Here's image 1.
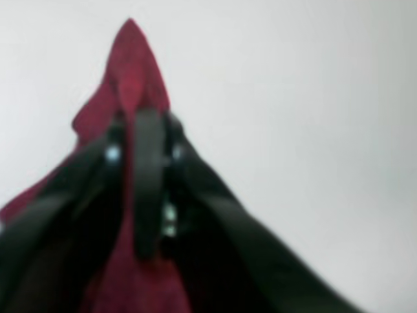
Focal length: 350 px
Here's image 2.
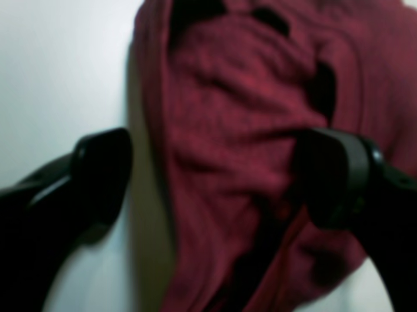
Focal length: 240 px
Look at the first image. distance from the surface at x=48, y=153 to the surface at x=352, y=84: 15 centimeters
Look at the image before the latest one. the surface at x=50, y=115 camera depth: 13 centimeters
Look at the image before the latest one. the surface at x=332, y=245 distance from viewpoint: 17 centimeters
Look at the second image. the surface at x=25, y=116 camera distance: 9 centimeters
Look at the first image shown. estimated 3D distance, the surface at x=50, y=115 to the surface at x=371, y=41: 17 centimeters
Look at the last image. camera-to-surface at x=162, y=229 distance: 11 centimeters
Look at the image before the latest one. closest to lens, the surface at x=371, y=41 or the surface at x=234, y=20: The surface at x=234, y=20
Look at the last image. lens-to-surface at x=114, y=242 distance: 10 centimeters
